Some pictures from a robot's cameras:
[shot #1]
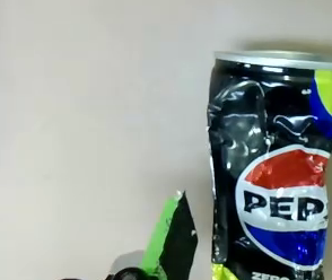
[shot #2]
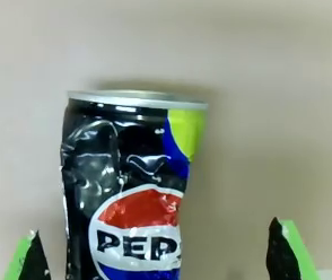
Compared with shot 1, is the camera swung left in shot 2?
No.

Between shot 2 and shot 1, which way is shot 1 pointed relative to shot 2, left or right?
Left.

